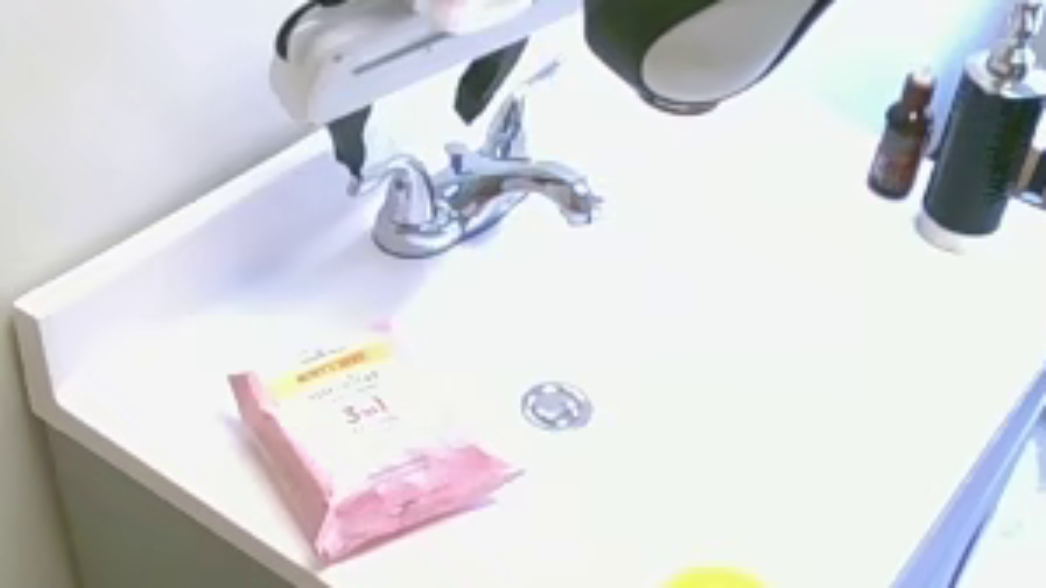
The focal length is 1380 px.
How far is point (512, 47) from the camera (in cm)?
83.9
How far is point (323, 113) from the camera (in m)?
0.748
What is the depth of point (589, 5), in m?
0.619
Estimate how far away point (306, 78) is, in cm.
71.5
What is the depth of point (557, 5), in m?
0.809
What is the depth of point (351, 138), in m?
0.813
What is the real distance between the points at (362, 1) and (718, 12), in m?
0.207
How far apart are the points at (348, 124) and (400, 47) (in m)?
0.075
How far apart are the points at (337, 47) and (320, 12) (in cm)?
2.0
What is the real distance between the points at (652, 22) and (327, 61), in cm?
19.4
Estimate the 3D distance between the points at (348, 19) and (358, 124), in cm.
10.8
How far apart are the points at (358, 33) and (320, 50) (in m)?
0.021
